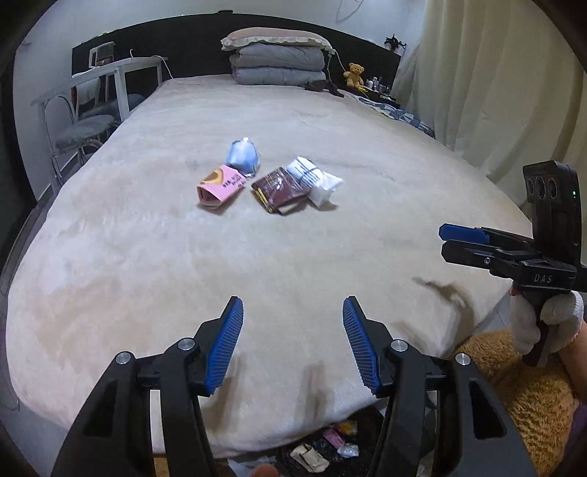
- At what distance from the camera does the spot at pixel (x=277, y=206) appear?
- 26.8 cm
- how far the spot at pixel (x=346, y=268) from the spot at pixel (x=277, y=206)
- 10.9 cm
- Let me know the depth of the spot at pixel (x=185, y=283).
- 18.3 cm
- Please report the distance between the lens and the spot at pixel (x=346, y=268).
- 23.7 cm
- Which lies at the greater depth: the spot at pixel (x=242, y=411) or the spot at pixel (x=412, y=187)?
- the spot at pixel (x=412, y=187)
